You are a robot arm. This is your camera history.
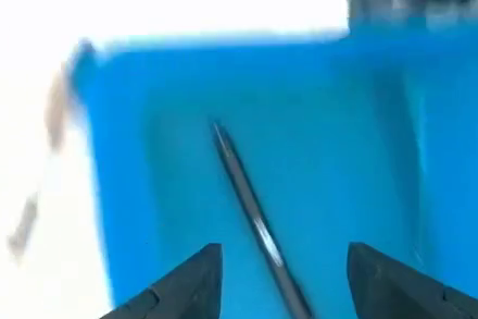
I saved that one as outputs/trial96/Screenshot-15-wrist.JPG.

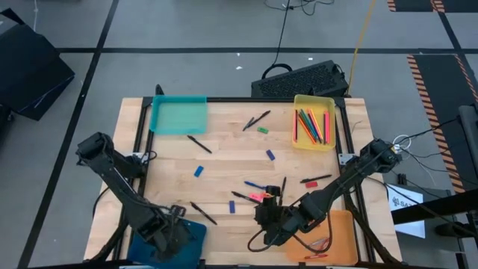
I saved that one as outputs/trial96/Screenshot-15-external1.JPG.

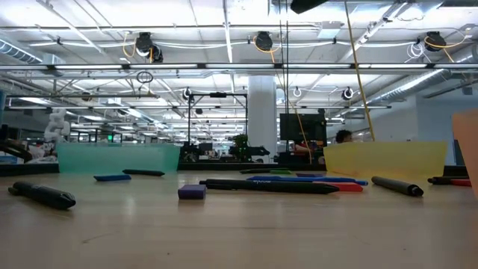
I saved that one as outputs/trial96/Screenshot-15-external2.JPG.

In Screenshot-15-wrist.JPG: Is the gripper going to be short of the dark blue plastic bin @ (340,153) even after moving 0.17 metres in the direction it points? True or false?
False.
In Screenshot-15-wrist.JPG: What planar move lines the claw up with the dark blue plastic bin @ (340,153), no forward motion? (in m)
The offset is 0.041 metres to the right and 0.009 metres up.
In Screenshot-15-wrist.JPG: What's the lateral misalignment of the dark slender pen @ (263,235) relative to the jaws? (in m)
About 0.005 metres to the left.
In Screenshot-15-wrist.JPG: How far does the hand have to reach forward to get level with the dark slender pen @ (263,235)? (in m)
It's 0.092 metres.
